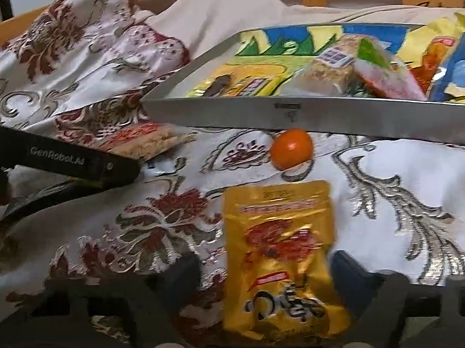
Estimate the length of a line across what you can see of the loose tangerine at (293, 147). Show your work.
Physical span ≈ 3.4 cm
Endpoints: (270, 157), (312, 140)
Apparent span = √((312 - 270)² + (157 - 140)²) = 45 px
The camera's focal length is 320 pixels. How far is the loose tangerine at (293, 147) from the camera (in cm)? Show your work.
Distance = focal length · physical span / apparent span = 320 · 3.4 / 45 = 24.2 cm
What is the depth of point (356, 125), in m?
0.25
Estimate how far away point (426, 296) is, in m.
0.08
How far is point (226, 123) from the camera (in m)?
0.31
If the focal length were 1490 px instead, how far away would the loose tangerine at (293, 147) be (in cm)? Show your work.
Distance = focal length · physical span / apparent span = 1490 · 3.4 / 45 = 112.6 cm
